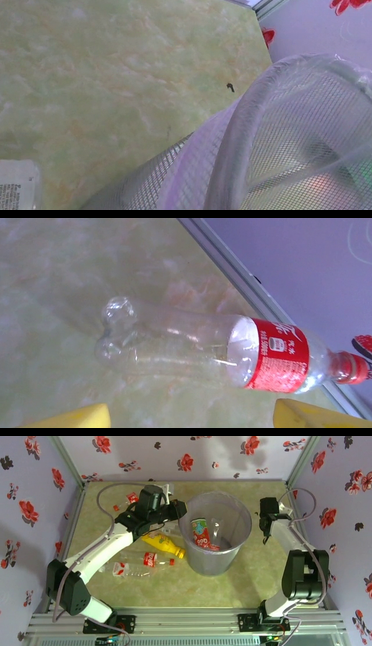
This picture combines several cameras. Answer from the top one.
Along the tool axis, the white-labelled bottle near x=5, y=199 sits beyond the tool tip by 9.0 cm.
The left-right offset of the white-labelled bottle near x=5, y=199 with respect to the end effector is 16.4 cm left.
